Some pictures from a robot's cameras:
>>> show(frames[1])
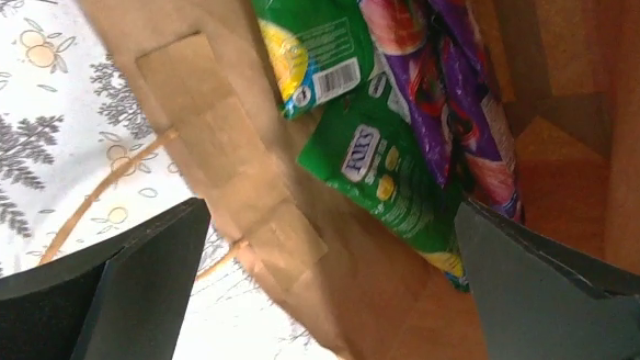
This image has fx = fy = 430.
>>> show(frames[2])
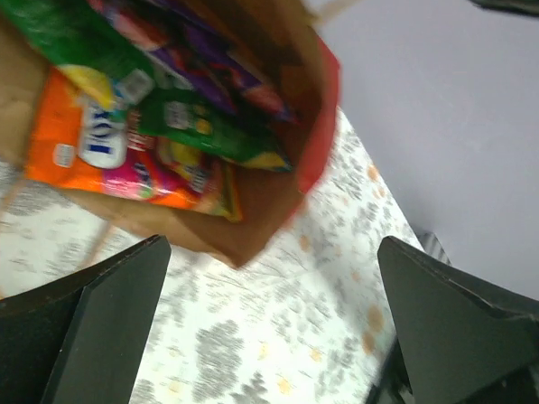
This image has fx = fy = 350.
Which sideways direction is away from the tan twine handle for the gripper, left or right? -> Right
